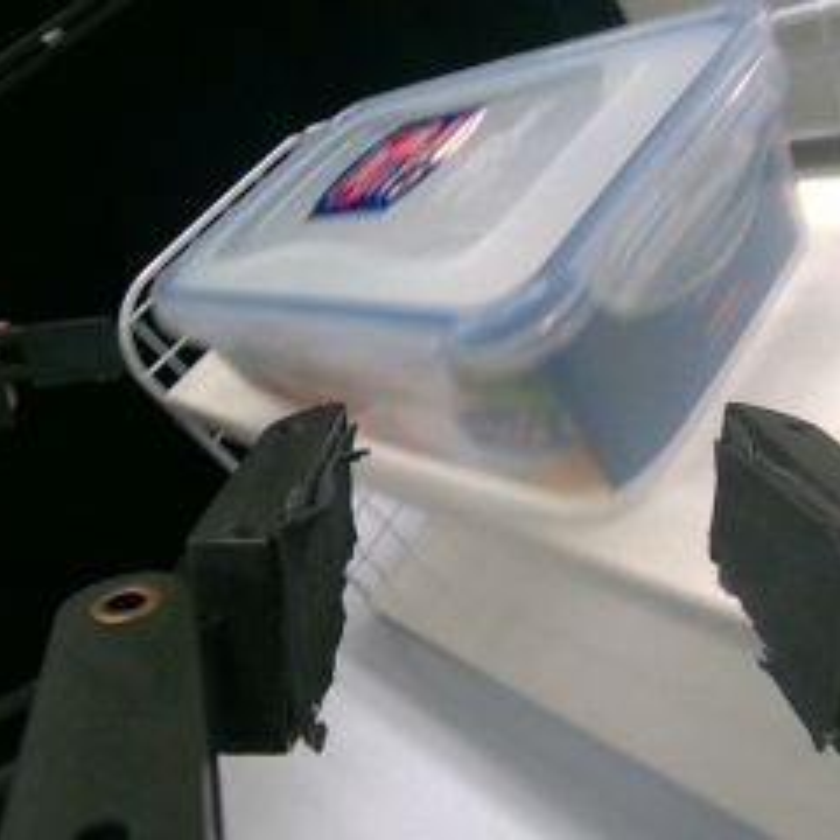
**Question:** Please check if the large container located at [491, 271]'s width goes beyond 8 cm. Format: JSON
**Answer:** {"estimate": true}

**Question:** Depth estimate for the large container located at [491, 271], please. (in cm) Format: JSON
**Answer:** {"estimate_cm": 14.9}

